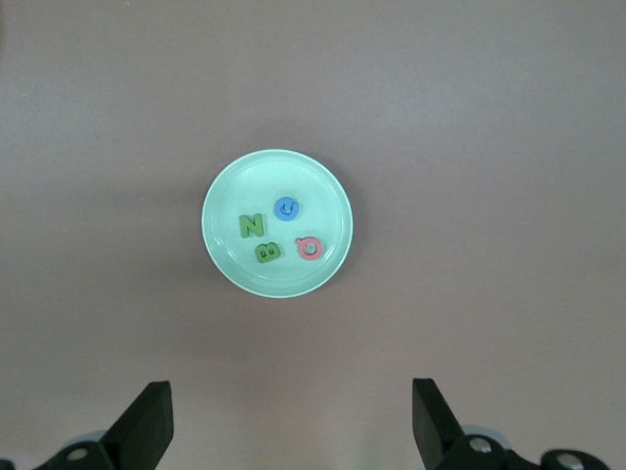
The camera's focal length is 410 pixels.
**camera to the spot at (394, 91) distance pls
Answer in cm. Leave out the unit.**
51

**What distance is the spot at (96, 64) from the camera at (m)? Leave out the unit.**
0.53

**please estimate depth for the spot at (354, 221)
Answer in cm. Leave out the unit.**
55

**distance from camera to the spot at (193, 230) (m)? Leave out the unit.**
0.57

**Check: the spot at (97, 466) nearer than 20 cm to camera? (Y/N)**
Y

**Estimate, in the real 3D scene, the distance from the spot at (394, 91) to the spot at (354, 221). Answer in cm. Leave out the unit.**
17

